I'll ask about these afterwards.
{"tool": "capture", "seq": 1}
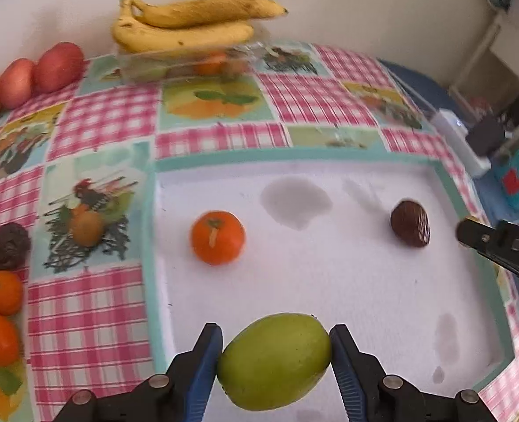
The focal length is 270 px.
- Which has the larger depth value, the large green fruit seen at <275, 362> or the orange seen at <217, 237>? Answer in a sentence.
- Comparing the orange seen at <217, 237> and the large green fruit seen at <275, 362>, the more distant object is the orange.
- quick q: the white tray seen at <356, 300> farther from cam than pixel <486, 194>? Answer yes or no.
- no
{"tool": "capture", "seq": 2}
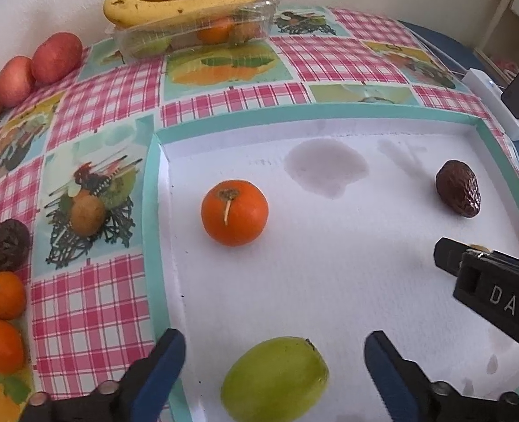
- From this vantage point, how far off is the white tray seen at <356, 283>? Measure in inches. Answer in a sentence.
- The estimated depth of the white tray seen at <356, 283> from the camera is 5.8 inches.
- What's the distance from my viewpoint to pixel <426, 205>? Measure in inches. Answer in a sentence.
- From the viewpoint of this photo, pixel <426, 205> is 6.8 inches away.
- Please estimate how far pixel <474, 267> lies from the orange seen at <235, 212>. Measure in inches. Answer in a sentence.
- In the real scene, pixel <474, 267> and the orange seen at <235, 212> are separated by 4.3 inches, point to point.
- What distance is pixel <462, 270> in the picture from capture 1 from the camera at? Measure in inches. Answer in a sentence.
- The camera sees pixel <462, 270> in the picture from capture 1 at a depth of 8.5 inches.
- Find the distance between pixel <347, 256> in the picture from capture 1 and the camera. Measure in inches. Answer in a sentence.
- The camera is separated from pixel <347, 256> in the picture from capture 1 by 8.0 inches.
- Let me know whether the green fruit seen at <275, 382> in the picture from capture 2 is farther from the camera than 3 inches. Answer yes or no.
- yes
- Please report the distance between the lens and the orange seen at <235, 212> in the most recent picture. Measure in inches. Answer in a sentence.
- The orange seen at <235, 212> in the most recent picture lies at roughly 5.2 inches from the camera.
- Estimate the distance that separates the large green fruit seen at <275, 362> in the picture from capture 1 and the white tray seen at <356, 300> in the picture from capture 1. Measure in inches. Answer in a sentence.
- Between the large green fruit seen at <275, 362> in the picture from capture 1 and the white tray seen at <356, 300> in the picture from capture 1, the distance is 4.8 inches.
